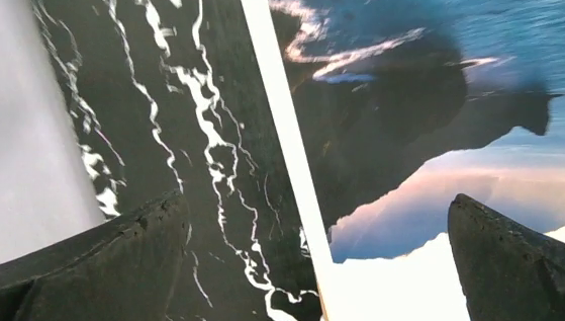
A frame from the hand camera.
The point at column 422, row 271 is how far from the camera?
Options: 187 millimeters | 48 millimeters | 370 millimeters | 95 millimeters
370 millimeters
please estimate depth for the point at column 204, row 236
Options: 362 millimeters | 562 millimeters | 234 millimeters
362 millimeters
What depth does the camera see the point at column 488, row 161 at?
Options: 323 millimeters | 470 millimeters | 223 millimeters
323 millimeters
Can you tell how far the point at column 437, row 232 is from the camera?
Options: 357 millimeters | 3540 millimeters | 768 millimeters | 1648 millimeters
357 millimeters
